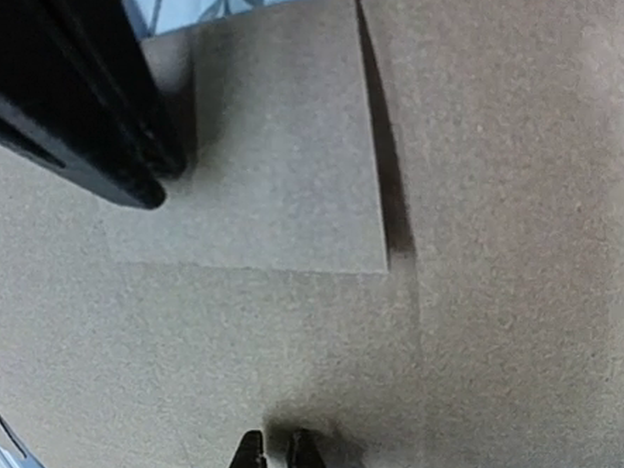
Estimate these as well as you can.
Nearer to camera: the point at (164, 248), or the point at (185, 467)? The point at (164, 248).
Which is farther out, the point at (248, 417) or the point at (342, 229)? The point at (248, 417).
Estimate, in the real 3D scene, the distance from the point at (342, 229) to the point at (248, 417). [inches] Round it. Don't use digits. Two inches.
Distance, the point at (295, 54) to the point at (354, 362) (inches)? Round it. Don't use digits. Two inches.
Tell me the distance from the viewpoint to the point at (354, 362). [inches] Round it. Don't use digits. Three inches.
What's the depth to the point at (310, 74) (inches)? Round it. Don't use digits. Three inches.
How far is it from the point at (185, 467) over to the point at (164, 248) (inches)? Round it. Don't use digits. Three inches.
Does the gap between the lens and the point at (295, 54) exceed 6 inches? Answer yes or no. No.
